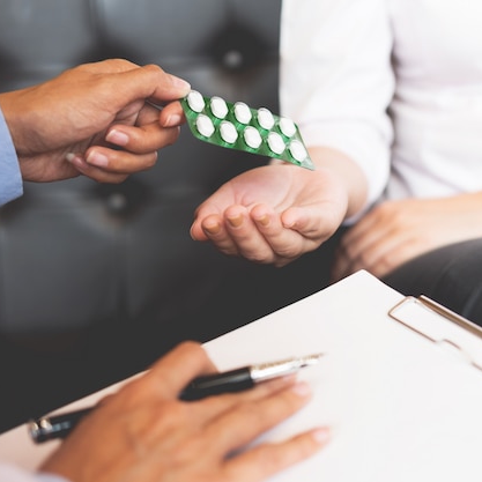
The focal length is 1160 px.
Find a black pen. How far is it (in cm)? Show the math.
Pixel: (188, 393)
Endpoints: (29, 430), (320, 356)
Apparent size = √((320 − 29)² + (430 − 356)²) = 300 px
Actual size ≈ 15.3 cm
Distance from the camera = focal length × actual size / apparent size = 1160 × 15.3 / 300 = 59.2 cm
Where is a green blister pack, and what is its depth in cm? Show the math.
Pixel: (244, 128)
Endpoints: (180, 103), (308, 151)
Apparent size = √((308 − 180)² + (151 − 103)²) = 137 px
Actual size ≈ 8.3 cm
Distance from the camera = focal length × actual size / apparent size = 1160 × 8.3 / 137 = 70.3 cm
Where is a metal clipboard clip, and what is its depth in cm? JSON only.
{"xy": [479, 347], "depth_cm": 61.7}
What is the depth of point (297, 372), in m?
0.613
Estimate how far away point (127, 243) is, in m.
0.943
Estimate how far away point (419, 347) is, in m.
0.621
